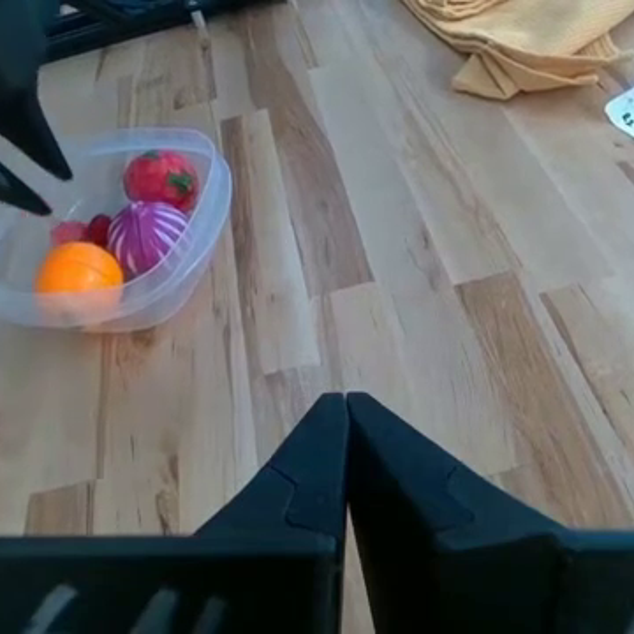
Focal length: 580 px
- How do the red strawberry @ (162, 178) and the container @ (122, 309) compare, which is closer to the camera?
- The closer one is the container.
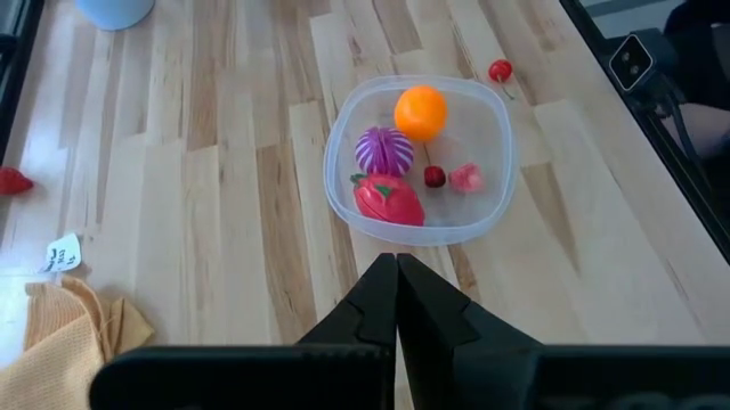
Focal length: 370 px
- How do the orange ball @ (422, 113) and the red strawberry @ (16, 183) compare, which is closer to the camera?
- The closer one is the orange ball.
